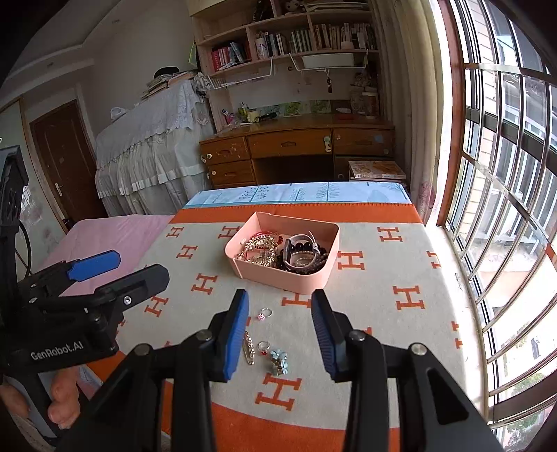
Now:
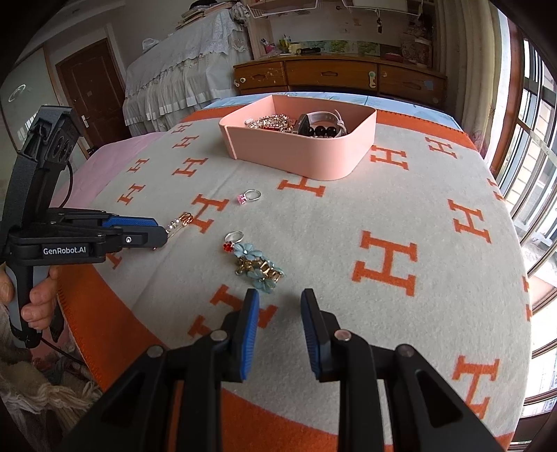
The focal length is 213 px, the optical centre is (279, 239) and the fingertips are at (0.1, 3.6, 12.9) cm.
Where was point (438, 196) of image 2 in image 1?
[386, 286]
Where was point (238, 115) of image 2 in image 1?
[235, 239]
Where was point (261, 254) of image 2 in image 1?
[286, 354]
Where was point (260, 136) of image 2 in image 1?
[262, 269]
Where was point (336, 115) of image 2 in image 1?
[311, 238]
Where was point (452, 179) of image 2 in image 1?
[397, 266]
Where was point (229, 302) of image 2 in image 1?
[275, 381]
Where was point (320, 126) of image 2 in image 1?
[299, 242]
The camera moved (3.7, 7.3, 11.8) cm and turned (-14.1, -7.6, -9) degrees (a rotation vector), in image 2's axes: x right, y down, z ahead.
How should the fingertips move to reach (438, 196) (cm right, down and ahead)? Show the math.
In image 1: (386, 286)
Lens distortion: too large to triangulate
Depth ≈ 16.5 cm
Right of the camera ≈ 15.8 cm
Down from the camera ≈ -4.3 cm
From the fingertips = (right, down, depth) - fingertips = (15.8, -4.3, 16.5) - (0.1, 3.6, 12.9) = (15.7, -7.9, 3.6) cm
Between the fingers? no
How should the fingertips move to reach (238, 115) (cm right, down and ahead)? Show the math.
In image 1: (235, 239)
Lens distortion: too large to triangulate
Depth ≈ 25.9 cm
Right of the camera ≈ -5.8 cm
Down from the camera ≈ -17.5 cm
From the fingertips = (right, down, depth) - fingertips = (-5.8, -17.5, 25.9) - (0.1, 3.6, 12.9) = (-5.9, -21.1, 13.0) cm
Between the fingers? no
